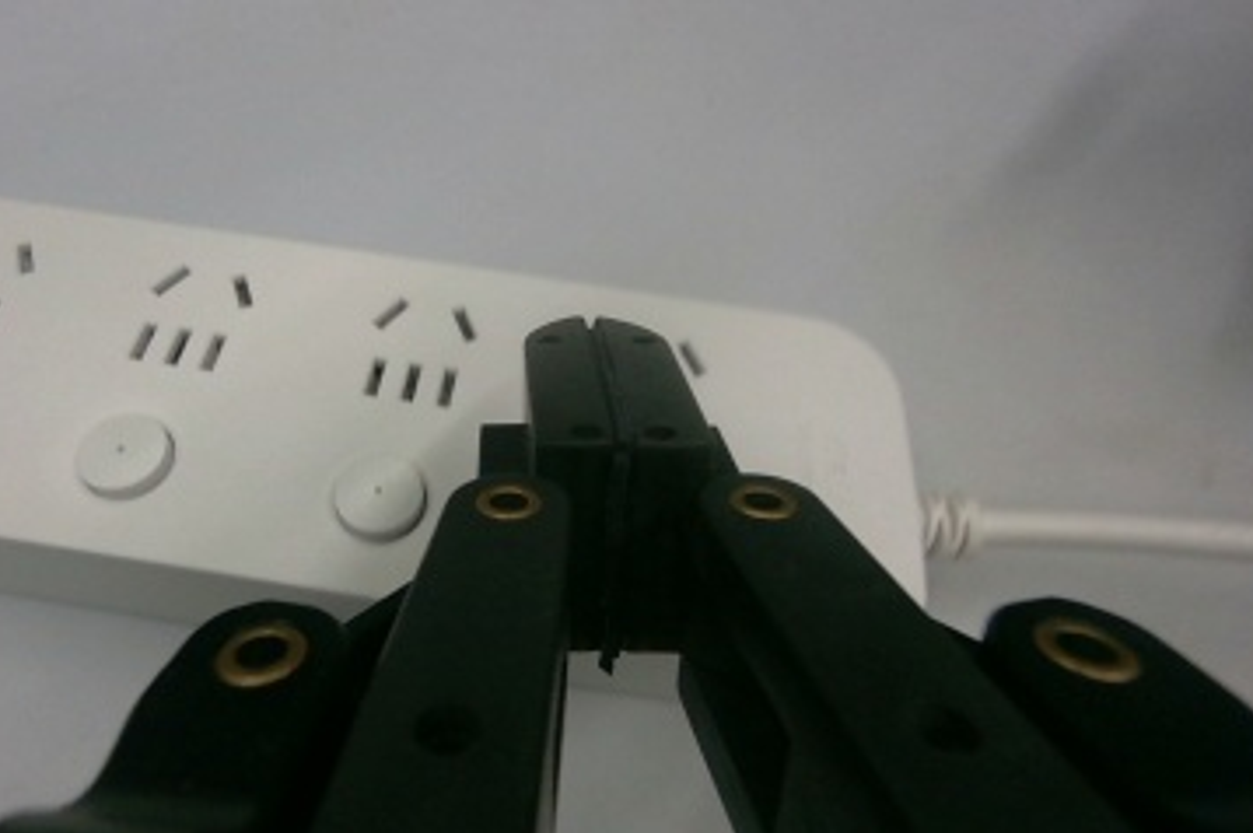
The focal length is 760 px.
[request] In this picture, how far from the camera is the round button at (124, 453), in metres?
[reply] 0.122 metres
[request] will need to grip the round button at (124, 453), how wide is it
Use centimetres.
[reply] 1.5 centimetres
